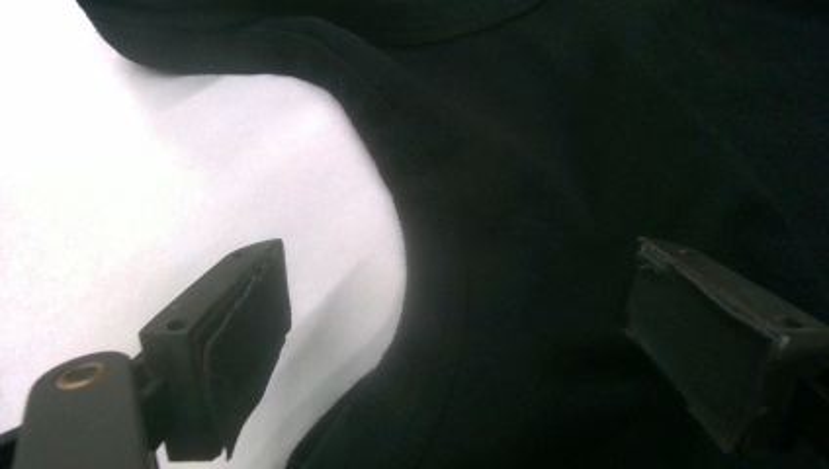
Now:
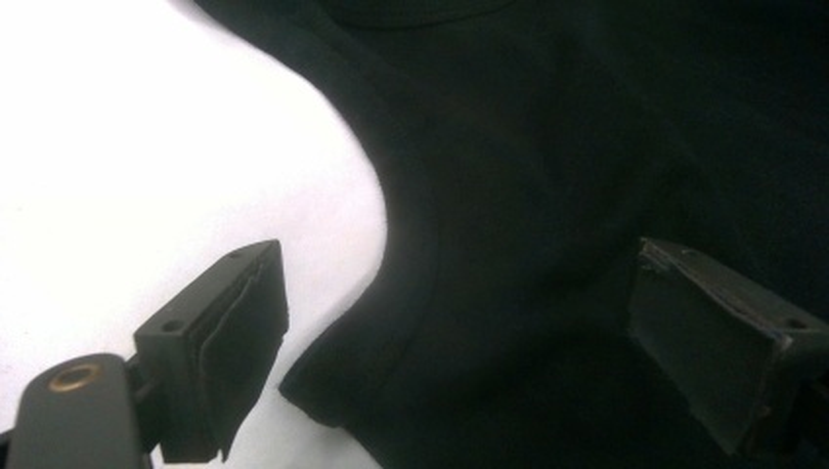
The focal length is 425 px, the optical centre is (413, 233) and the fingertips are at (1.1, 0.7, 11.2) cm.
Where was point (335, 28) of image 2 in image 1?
[343, 34]
